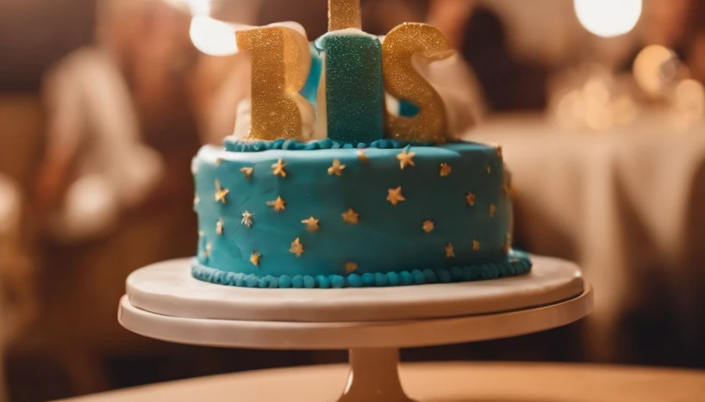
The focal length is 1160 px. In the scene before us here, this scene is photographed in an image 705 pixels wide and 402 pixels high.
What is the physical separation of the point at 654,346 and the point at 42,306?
242 centimetres

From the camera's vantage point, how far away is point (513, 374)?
8.12ft

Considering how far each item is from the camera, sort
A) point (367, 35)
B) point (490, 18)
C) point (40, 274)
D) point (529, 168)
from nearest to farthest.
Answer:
1. point (367, 35)
2. point (529, 168)
3. point (40, 274)
4. point (490, 18)

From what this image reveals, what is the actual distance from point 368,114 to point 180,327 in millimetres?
495

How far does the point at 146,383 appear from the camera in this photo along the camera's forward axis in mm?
4713

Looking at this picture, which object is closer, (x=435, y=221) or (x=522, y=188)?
(x=435, y=221)

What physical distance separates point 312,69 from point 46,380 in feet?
9.58

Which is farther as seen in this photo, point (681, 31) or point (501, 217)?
point (681, 31)

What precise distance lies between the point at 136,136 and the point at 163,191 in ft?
1.01

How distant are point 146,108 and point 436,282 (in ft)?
11.1

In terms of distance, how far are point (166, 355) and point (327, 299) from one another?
317cm

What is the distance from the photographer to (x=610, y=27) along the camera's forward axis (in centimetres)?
555

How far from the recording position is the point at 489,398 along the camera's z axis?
2260 mm

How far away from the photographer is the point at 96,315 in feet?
15.3

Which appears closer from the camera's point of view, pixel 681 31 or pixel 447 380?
pixel 447 380

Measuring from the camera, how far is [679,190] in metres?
3.91

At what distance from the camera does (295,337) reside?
1628 mm

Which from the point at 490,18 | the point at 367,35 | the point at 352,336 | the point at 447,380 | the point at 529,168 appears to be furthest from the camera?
the point at 490,18

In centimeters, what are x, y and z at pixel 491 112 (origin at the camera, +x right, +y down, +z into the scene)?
(66, -42, 554)

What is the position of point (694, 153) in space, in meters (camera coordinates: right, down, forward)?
(1.15, -0.16, 3.94)

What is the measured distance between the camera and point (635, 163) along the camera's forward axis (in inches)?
155

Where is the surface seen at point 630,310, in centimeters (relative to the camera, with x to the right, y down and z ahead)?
(101, 40, 423)

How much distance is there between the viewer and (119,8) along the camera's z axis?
5059mm
